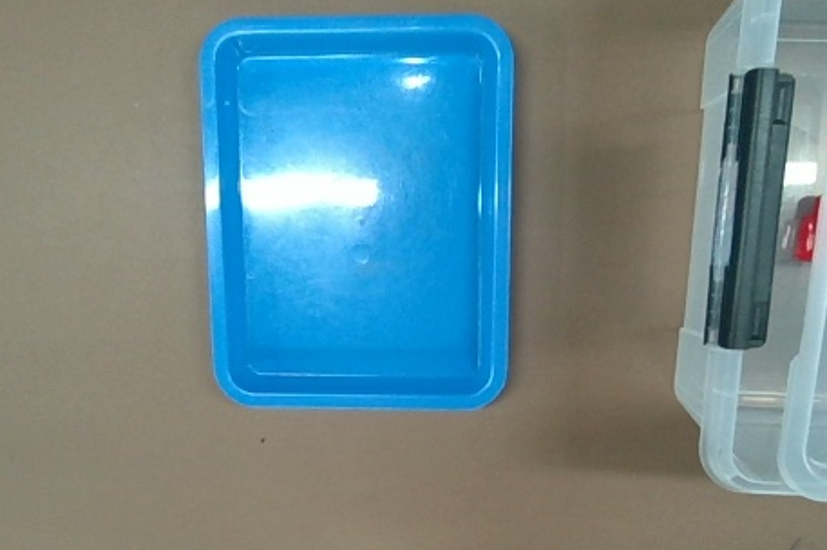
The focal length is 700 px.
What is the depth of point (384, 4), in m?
0.598
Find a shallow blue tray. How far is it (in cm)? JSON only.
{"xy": [357, 132], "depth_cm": 61.8}
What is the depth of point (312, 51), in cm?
60.1
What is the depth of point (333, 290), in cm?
64.5
